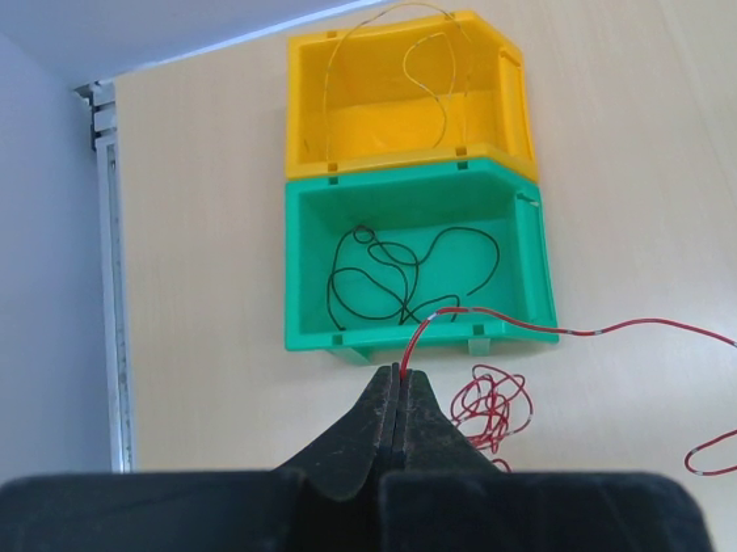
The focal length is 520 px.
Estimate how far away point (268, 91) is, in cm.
46.7
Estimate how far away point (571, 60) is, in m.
0.436
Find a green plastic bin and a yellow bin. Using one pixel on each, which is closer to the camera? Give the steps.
Green plastic bin: at (407, 203), depth ≈ 37.4 cm
Yellow bin: at (424, 91), depth ≈ 43.1 cm
Comparison: 37.4 < 43.1
Closer: green plastic bin
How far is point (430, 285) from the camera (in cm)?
40.2
